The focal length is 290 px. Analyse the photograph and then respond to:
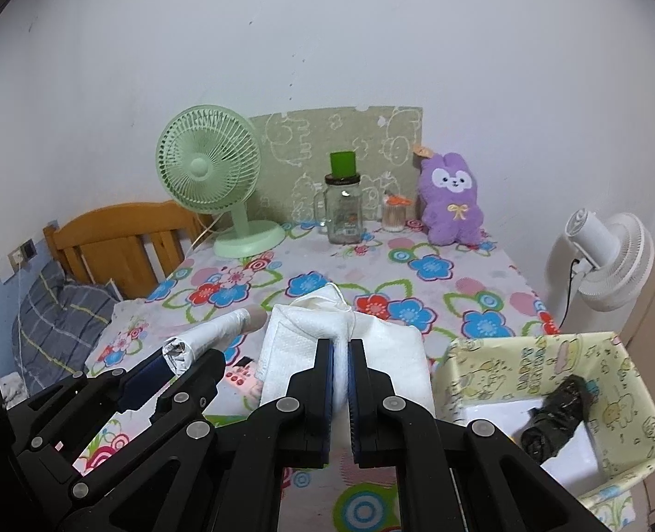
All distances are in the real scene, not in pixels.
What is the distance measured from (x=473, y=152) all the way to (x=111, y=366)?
85.4 cm

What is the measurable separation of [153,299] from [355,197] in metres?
0.447

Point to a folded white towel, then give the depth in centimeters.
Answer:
(340, 344), 12.1 centimeters

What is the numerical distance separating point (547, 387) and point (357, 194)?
46.8 centimetres

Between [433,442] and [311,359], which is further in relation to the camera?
[311,359]

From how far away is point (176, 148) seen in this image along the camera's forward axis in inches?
17.31

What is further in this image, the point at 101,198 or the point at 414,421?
the point at 101,198

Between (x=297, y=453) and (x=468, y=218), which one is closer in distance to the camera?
(x=297, y=453)

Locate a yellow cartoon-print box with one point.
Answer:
(619, 376)

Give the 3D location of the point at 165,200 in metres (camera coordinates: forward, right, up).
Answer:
(0.735, -0.479, 0.196)

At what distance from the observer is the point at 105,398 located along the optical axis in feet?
0.304

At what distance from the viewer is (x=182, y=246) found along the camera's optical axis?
81.1cm

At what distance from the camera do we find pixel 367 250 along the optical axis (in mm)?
565

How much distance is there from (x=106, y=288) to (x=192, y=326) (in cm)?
78.9

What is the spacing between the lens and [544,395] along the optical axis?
0.209 m

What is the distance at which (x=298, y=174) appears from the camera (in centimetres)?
67.9

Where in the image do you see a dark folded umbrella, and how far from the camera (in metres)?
[556,418], 0.170 metres

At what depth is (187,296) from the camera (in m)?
0.480

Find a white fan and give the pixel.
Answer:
[612, 256]

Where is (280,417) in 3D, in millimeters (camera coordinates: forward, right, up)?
(71, -14, -42)

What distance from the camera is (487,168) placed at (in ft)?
1.980
